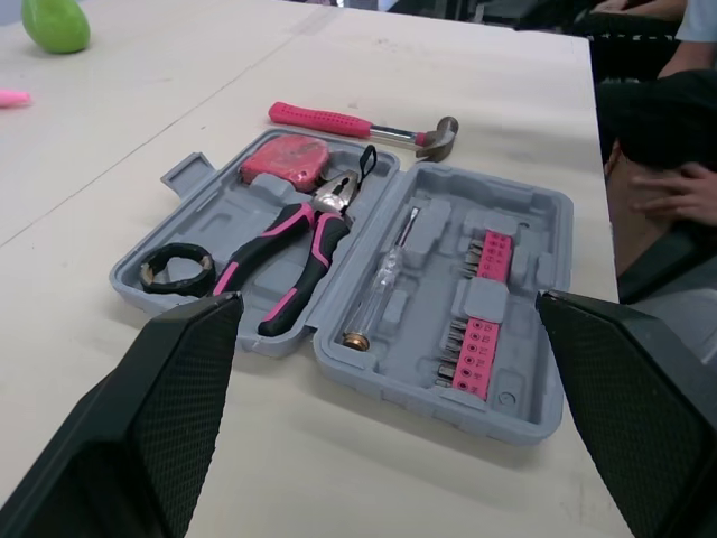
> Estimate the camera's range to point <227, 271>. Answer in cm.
24.7 centimetres.
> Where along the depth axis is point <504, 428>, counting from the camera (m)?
0.187 metres.
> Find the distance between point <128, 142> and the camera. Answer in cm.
41.4 centimetres.
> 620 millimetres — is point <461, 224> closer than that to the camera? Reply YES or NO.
YES.
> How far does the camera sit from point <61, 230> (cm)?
32.3 centimetres.
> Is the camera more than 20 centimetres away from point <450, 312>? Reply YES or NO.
YES.
